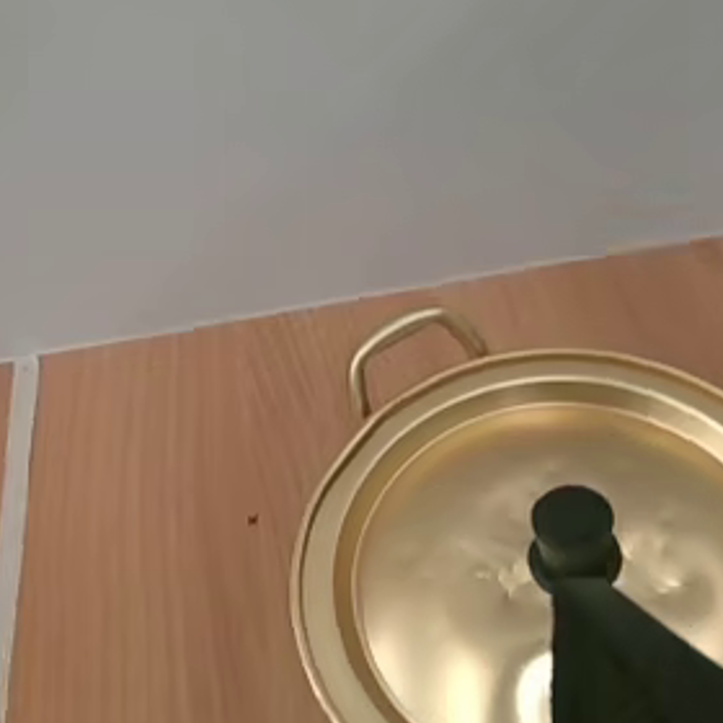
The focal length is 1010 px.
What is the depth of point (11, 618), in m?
0.41
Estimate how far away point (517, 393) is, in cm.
35.5
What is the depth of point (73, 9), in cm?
36.0
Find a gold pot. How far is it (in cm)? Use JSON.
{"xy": [419, 610], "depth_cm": 30.8}
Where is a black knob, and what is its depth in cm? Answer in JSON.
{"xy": [574, 522], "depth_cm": 28.8}
